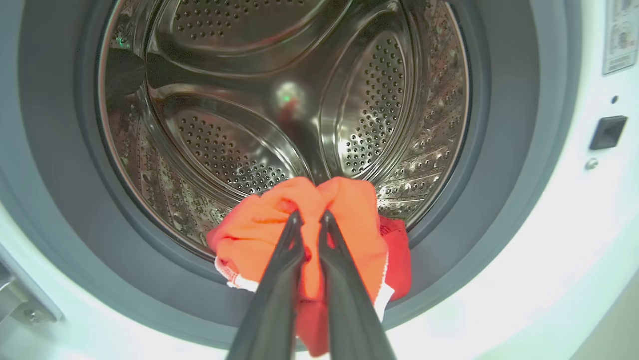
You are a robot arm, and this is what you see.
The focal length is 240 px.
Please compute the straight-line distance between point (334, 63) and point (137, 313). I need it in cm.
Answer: 42.5 cm
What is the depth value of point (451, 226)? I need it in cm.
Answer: 20.3 cm
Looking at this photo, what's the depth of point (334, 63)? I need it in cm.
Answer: 41.7 cm
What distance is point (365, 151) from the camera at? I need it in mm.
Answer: 491 mm
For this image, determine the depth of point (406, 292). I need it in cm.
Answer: 20.1 cm
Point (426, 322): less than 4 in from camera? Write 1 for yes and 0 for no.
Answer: 0
